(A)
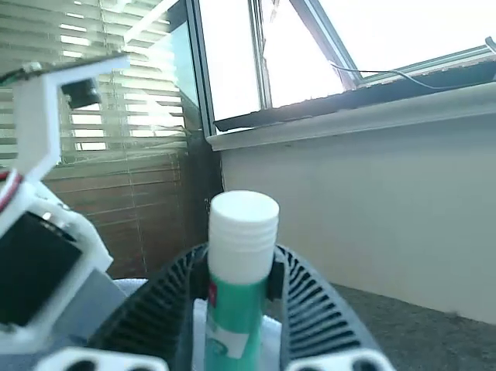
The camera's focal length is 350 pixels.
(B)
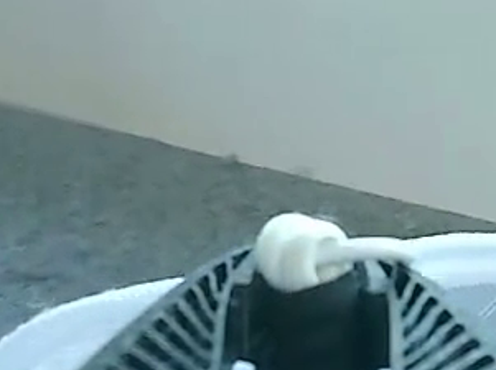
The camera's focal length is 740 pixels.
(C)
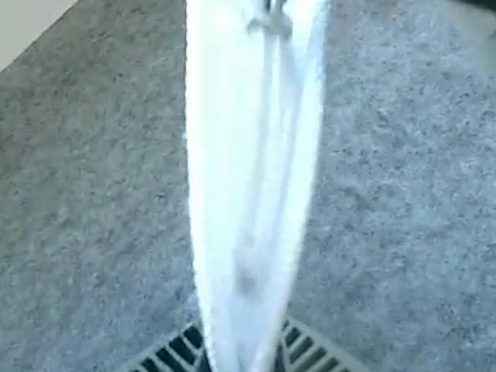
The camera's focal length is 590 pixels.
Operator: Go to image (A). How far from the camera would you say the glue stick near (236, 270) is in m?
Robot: 0.110
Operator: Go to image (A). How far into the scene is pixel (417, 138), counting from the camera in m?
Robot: 0.430
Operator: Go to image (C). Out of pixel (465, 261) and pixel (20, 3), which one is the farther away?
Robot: pixel (20, 3)
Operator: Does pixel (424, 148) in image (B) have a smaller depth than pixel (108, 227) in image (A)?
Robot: yes
